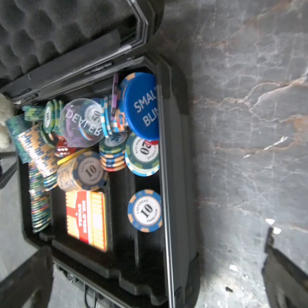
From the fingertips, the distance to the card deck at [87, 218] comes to 206 millimetres.
